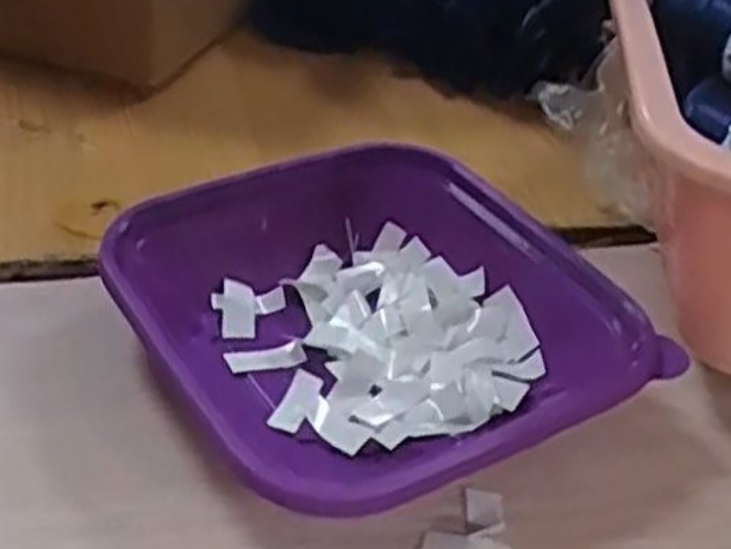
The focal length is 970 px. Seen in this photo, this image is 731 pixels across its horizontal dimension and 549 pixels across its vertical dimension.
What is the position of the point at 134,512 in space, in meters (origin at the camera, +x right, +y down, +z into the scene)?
(-0.082, 0.085, 0.336)

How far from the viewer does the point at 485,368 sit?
16.07 inches

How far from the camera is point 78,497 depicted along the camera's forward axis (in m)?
0.34

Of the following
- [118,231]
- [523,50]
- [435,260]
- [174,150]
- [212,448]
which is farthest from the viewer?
[523,50]

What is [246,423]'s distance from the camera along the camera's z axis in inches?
14.64

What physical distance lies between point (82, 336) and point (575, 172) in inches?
10.81

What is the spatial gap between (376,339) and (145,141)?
0.659ft

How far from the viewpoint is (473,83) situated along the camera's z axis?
0.60m

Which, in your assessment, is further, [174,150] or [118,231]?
[174,150]

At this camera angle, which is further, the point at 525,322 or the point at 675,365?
the point at 525,322

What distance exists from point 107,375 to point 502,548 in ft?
0.55

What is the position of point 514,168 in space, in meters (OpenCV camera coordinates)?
(0.083, -0.059, 0.552)

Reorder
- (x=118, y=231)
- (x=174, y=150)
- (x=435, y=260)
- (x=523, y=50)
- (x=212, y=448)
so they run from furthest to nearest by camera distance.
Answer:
(x=523, y=50)
(x=174, y=150)
(x=435, y=260)
(x=118, y=231)
(x=212, y=448)

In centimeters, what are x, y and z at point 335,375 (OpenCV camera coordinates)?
(-1.3, 4.2, 39.8)

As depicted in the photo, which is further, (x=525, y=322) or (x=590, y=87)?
(x=590, y=87)

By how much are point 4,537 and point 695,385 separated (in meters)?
0.29

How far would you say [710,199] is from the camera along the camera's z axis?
0.35 meters

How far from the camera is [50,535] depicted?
326 millimetres

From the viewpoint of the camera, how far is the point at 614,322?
38.6 cm

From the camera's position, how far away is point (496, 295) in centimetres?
43.3

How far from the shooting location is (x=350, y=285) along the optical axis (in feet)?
1.44

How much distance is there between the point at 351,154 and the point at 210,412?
0.483 ft

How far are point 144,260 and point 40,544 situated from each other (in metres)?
0.13
